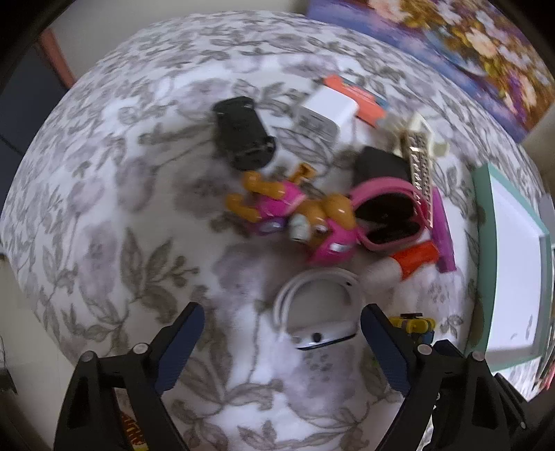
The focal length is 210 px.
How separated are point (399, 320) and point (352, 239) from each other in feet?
0.226

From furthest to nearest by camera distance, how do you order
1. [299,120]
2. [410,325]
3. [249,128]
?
[299,120]
[249,128]
[410,325]

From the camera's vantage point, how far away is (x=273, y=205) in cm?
12.3

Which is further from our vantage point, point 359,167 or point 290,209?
point 359,167

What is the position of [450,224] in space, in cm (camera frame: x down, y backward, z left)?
(-1.9, -15.7, -16.3)

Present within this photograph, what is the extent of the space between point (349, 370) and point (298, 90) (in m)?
0.258

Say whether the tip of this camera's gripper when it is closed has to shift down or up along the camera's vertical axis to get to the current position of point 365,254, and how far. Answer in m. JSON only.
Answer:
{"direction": "up", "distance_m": 0.027}

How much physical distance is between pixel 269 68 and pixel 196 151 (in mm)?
143

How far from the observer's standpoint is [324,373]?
12.7 cm

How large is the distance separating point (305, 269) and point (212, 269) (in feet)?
0.207

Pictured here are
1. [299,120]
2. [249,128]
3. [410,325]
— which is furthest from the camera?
[299,120]

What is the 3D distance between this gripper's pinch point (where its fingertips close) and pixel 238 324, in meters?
0.034

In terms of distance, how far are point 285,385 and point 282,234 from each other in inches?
4.18

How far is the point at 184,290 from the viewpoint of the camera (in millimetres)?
135

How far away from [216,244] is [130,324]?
9.6 centimetres

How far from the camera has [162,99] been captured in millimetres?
172

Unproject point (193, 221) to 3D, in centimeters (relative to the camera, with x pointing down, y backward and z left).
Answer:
(-1.6, -14.6, 6.4)

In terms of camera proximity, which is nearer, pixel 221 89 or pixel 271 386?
pixel 271 386

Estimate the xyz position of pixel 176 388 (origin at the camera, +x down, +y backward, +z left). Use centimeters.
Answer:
(10.8, -11.7, 7.8)

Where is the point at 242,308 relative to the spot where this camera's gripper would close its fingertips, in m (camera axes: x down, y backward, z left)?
(0.008, -0.004, 0.025)

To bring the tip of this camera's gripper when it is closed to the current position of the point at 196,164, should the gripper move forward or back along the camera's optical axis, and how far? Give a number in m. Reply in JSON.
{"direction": "forward", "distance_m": 0.025}

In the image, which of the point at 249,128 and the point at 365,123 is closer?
the point at 249,128

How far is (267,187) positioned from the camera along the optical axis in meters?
0.119

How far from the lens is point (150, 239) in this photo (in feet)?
0.462

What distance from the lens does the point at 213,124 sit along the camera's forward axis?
16.5 cm

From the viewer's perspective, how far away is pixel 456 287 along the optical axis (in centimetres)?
14.5

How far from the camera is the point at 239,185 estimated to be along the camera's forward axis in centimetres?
15.3
